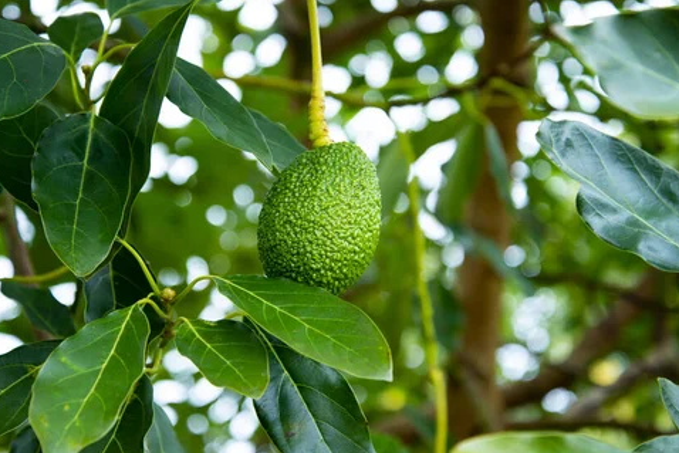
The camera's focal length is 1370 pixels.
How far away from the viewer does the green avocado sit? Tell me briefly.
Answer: About 818 mm from the camera.
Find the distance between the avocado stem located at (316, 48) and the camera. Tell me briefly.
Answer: It's roughly 846 mm from the lens.
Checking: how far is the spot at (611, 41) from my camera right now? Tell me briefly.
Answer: Around 795 mm.
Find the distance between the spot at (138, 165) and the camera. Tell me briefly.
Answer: Roughly 815 mm from the viewpoint.
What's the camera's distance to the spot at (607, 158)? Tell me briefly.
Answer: 824 mm or so.
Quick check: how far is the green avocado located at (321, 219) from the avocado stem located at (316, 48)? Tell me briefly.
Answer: It's about 108 mm.
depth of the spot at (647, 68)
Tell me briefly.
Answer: I'd estimate 793 mm.
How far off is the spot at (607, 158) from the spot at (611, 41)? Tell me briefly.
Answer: They're about 73 mm apart.
